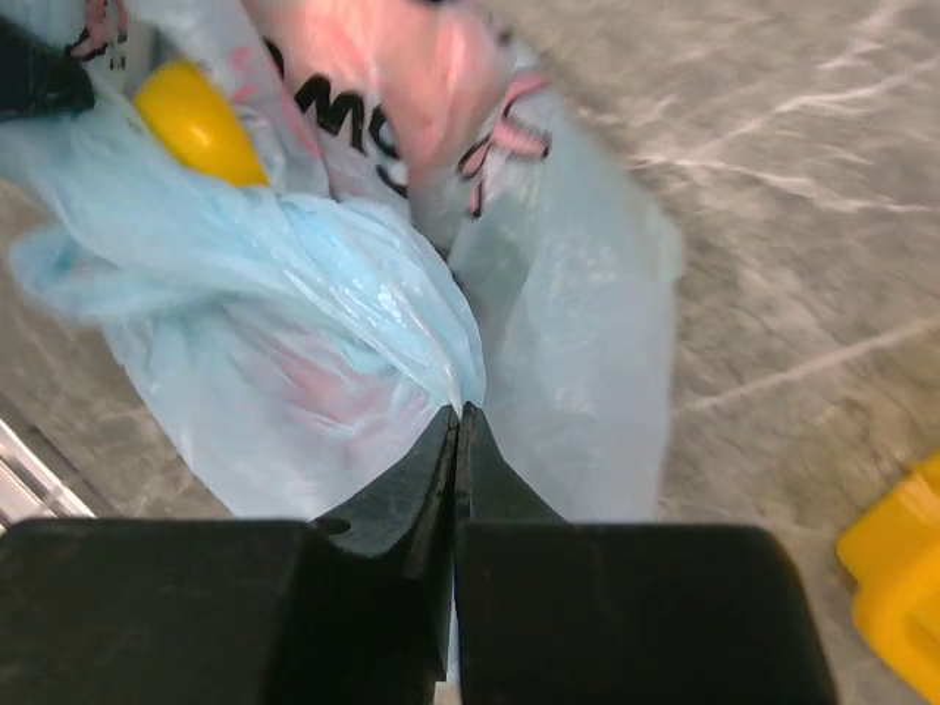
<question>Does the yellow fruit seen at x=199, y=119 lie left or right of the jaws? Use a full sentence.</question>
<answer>Aligning the TCP with the yellow fruit seen at x=199, y=119 requires a shift to the left.</answer>
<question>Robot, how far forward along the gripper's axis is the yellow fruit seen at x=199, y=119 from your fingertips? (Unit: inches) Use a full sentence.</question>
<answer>Along the gripper's pointing direction, the yellow fruit seen at x=199, y=119 lies ahead of the fingertips by 3.6 in.</answer>
